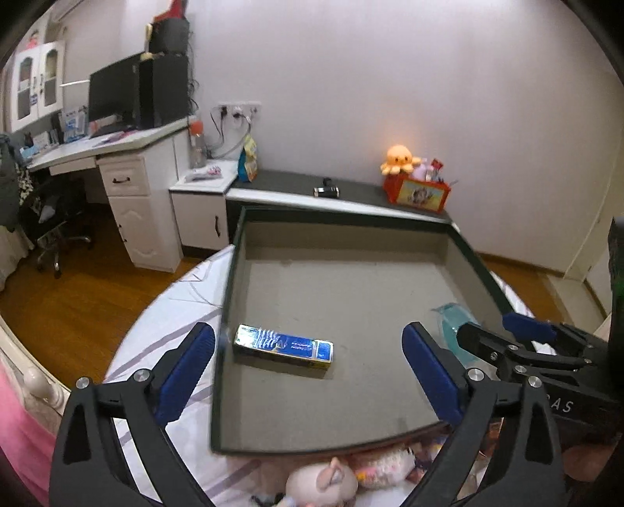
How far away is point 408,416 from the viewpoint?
0.499 ft

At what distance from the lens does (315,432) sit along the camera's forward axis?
141mm

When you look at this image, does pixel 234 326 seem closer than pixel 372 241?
Yes

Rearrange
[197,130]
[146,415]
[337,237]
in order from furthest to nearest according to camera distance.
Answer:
1. [197,130]
2. [337,237]
3. [146,415]

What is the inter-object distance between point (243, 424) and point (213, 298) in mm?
129

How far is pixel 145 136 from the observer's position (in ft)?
2.374

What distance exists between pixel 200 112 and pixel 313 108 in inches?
24.91

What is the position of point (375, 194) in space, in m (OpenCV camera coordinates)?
(0.364, -0.328, 1.206)

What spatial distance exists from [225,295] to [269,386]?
0.078m

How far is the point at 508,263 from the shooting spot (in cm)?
160.3

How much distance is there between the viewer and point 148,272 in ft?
3.718

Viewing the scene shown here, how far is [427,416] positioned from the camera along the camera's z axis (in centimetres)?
15.0

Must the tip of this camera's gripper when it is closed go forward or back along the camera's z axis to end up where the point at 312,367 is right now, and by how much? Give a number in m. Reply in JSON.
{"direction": "forward", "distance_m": 0.052}

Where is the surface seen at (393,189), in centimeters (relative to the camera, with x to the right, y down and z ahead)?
(44.8, -34.6, 115.1)

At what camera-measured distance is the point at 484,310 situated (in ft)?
0.721

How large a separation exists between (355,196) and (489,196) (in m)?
1.032

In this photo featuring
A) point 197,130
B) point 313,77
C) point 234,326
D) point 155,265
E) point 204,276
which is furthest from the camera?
point 155,265

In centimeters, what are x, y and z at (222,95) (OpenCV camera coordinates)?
(-45.8, -87.4, 103.3)

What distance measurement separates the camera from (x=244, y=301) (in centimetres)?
22.7

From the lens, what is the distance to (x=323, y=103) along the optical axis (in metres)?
1.059

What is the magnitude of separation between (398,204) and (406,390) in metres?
1.128

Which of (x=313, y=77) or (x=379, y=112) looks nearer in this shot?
(x=313, y=77)

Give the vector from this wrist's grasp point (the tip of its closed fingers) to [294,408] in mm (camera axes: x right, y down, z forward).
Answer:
(-9, 79, 24)

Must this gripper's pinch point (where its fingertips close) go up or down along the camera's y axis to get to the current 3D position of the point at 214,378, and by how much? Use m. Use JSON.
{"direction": "down", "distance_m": 0.036}

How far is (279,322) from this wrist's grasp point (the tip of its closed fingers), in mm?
91

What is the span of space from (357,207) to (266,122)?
672mm

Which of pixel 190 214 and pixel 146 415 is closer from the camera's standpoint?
pixel 146 415
